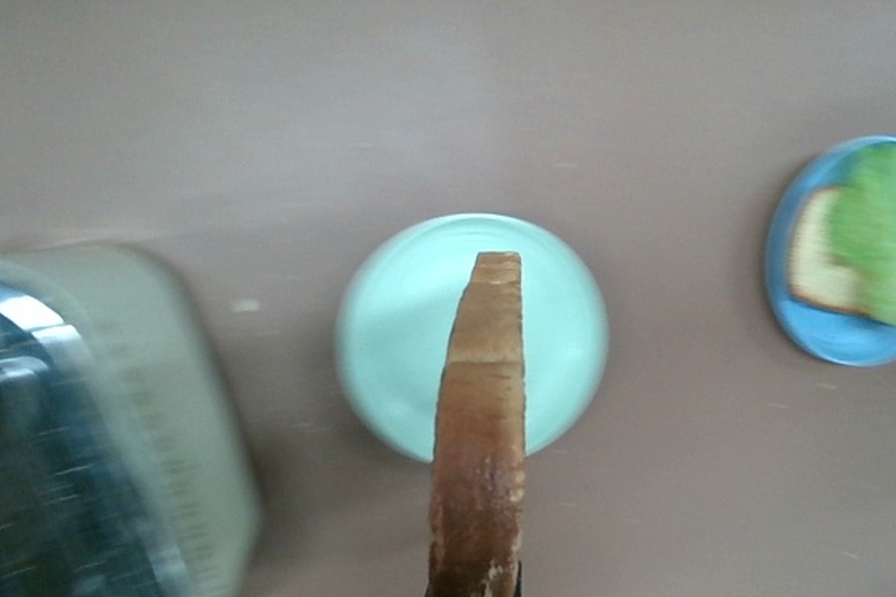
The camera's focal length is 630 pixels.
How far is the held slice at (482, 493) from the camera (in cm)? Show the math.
True span ≈ 1.8 cm
Edges: (431, 491), (523, 496)
Span in pixels = √((523 − 431)² + (496 − 491)²) = 92 px
Distance from the camera = focal length × true span / span in pixels = 630 × 1.8 / 92 = 12.3 cm
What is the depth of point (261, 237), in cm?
45.3
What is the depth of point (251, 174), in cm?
44.4
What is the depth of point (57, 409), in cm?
29.0
